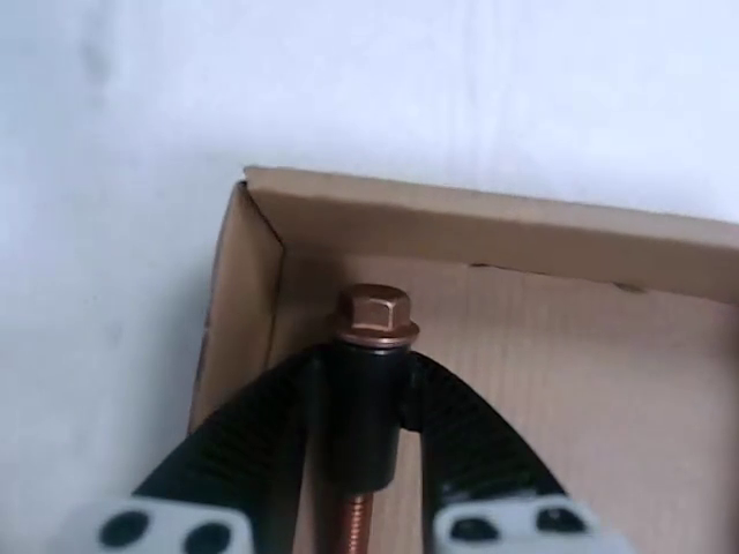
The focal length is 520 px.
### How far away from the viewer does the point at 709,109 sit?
16 cm

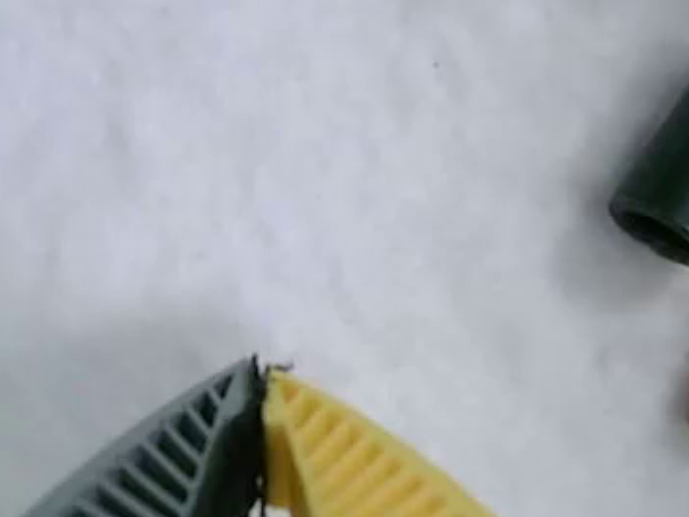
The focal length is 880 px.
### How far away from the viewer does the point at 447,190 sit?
15 cm

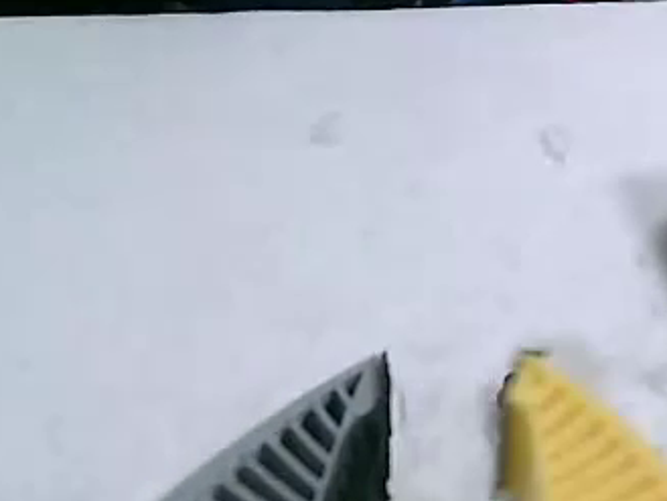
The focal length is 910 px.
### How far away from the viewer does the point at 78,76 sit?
50 cm

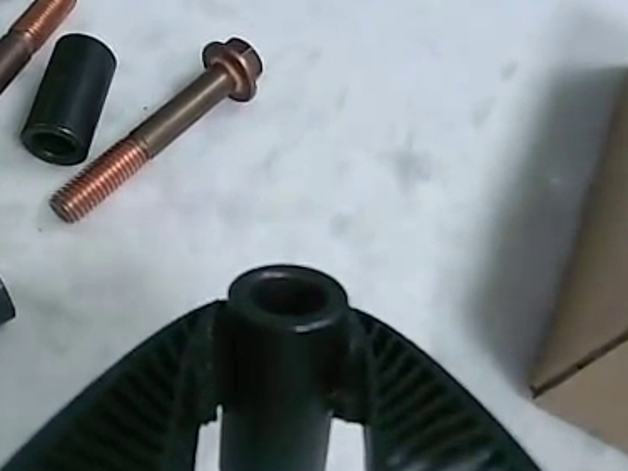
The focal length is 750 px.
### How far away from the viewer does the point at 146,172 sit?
21 cm

